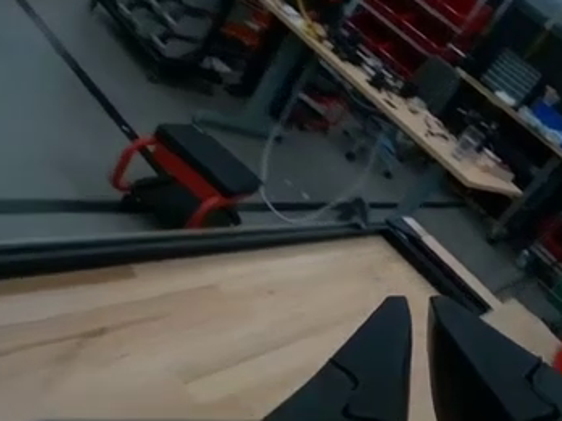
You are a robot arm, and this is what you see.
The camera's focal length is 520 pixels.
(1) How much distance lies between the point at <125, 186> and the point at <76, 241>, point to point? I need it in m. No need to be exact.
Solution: Straight line: 1.7 m.
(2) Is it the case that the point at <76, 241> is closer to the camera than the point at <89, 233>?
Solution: yes
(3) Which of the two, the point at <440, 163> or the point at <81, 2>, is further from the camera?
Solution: The point at <81, 2> is further away.
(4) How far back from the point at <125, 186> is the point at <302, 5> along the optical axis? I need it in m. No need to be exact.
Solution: Around 0.9 m deeper.
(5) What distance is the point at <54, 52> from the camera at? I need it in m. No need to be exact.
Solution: Roughly 2.9 m.
